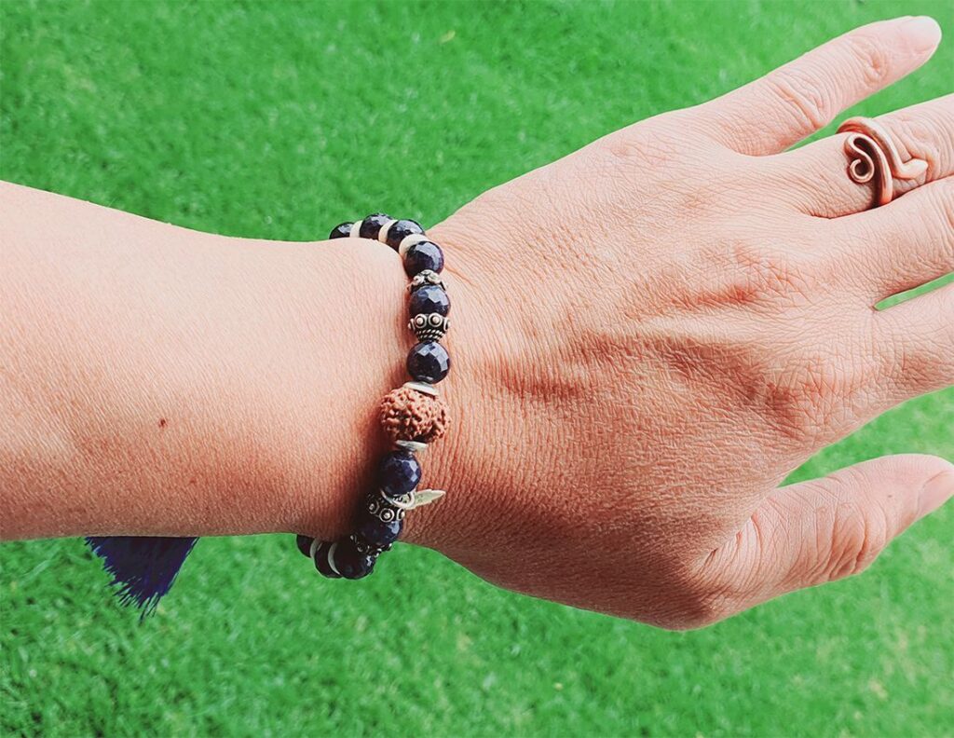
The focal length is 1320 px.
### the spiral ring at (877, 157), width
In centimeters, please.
1.6 centimeters

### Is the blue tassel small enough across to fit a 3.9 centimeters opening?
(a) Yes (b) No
(a)

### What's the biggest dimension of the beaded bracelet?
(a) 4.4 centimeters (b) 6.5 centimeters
(b)

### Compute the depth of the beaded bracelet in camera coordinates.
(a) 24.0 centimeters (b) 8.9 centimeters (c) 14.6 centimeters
(a)

